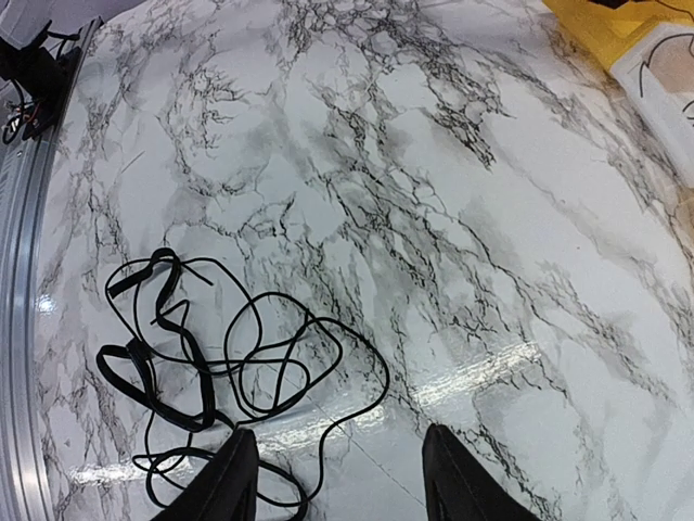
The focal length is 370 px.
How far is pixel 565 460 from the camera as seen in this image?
15.6 cm

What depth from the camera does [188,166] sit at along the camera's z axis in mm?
277

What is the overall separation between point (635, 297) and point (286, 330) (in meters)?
0.218

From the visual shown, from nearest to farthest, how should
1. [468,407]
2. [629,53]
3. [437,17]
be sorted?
[468,407] < [629,53] < [437,17]

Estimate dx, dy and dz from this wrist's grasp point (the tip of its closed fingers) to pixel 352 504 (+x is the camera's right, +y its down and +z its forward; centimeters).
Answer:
(0.7, 7.7, 7.4)

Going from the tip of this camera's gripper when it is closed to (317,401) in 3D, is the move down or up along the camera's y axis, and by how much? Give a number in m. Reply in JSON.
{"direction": "down", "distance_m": 0.026}

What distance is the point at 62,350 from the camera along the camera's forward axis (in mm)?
231

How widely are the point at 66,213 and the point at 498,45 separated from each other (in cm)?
43.1

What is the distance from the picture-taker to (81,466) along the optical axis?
0.192 meters

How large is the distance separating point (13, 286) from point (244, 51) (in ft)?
1.087

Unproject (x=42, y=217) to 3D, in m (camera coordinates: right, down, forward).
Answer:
(-0.299, -0.041, 0.296)

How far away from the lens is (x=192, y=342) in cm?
20.8

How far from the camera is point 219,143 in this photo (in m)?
0.281

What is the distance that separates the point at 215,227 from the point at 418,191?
0.138 meters

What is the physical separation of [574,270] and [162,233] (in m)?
0.280

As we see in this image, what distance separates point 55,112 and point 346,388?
1.592ft

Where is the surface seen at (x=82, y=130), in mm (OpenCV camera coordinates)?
(-288, -143, 338)

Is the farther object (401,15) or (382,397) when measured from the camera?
(401,15)

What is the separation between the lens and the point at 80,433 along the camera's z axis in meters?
0.202

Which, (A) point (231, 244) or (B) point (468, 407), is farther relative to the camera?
(A) point (231, 244)

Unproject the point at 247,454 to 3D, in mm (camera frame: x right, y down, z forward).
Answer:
(-23, 50, 85)

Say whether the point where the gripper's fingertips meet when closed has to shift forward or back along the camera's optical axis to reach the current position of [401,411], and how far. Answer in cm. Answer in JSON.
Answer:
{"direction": "forward", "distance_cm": 9.0}

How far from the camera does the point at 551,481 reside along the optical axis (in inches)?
6.04

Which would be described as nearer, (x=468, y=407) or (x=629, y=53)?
(x=468, y=407)

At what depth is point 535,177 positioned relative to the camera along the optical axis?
225 millimetres

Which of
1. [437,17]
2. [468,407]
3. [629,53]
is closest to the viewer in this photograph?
[468,407]

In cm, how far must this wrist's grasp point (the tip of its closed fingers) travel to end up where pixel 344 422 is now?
9.9
